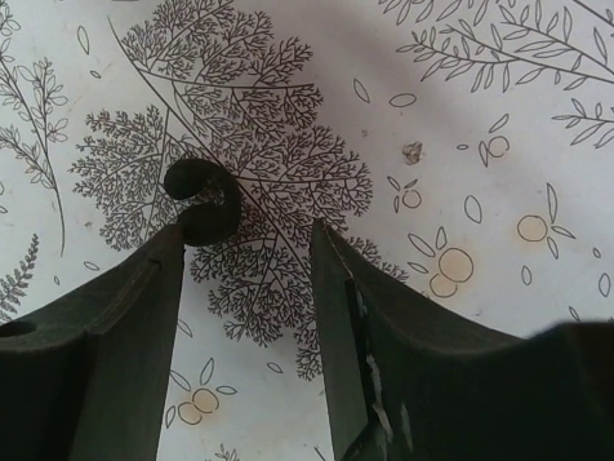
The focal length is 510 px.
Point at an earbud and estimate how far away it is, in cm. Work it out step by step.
Position in the image: (209, 222)
Endpoints: (191, 160), (221, 241)
Apparent span = sqrt((221 - 191)^2 + (241 - 160)^2) = 86 px
Actual span ≈ 2.8 cm
Distance = focal length * actual span / apparent span = 510 * 2.8 / 86 = 16.6 cm
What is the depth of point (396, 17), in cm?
14.4
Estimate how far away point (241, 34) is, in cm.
15.2
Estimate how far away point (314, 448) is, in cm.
17.2
